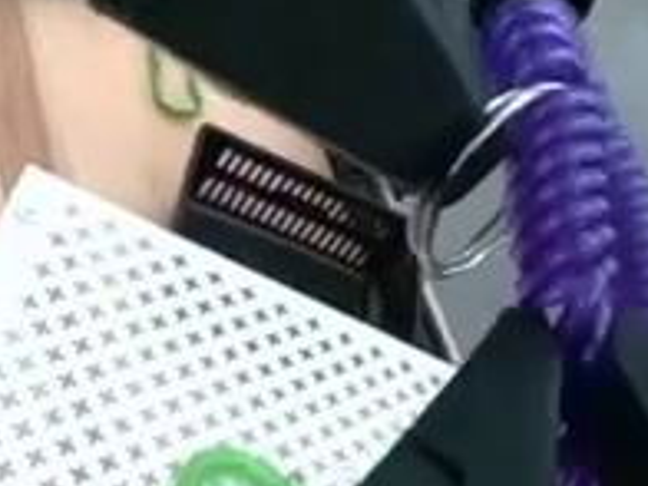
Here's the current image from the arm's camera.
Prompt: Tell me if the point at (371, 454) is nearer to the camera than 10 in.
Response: No

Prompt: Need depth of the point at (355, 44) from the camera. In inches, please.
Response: The z-distance from the camera to the point at (355, 44) is 4.5 in.

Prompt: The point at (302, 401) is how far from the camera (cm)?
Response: The point at (302, 401) has a depth from the camera of 45.7 cm.

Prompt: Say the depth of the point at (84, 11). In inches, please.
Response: The point at (84, 11) sits 28.2 in from the camera.

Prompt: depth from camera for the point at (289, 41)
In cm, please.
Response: Looking through the camera, the point at (289, 41) is about 11.6 cm away.

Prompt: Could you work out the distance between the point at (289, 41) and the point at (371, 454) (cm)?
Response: distance from the point at (289, 41) to the point at (371, 454) is roughly 36.2 cm

